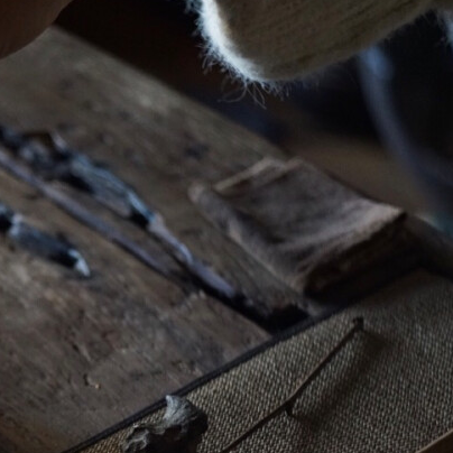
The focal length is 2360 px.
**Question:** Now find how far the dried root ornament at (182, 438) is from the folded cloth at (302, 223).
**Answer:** approx. 183 millimeters

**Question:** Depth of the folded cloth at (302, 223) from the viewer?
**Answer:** approx. 1027 millimeters

